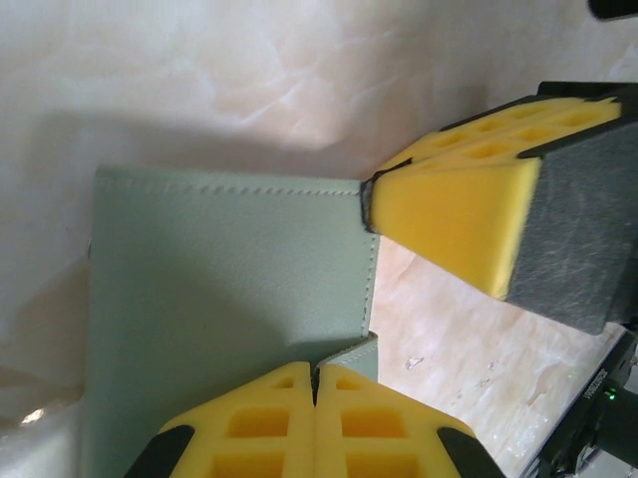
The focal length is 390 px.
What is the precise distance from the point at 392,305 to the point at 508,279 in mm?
58

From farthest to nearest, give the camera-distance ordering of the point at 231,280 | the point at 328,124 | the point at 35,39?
the point at 328,124 → the point at 231,280 → the point at 35,39

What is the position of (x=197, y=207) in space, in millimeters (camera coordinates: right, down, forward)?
(-23, -7, 79)

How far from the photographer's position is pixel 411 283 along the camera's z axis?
0.151 meters

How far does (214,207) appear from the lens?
0.267 ft

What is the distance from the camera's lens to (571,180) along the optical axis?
0.085 metres

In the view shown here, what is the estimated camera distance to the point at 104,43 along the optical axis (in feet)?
0.236

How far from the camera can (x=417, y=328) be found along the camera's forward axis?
161 mm

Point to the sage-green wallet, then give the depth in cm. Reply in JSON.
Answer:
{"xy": [220, 280], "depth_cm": 8.6}

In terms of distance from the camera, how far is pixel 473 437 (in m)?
0.061

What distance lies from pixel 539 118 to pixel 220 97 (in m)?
0.086

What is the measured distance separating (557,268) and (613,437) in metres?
0.377

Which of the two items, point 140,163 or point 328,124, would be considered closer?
point 140,163

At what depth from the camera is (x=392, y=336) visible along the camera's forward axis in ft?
0.496

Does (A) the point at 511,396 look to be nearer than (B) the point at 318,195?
No

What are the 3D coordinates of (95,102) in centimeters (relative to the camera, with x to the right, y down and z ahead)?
(-4.1, -2.7, 7.3)

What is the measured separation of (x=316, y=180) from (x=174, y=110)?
36 mm

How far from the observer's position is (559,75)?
7.20 inches
